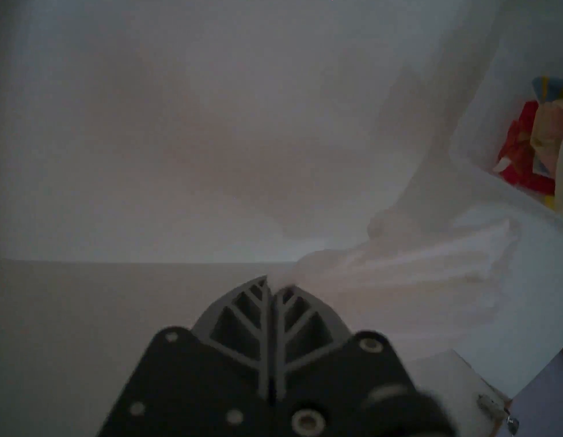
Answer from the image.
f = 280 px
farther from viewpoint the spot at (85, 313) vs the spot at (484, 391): the spot at (484, 391)
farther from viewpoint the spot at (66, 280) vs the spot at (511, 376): the spot at (511, 376)
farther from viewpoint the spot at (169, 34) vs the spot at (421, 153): the spot at (421, 153)
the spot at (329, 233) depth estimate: 27 inches
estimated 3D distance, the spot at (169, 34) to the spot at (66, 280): 14 inches
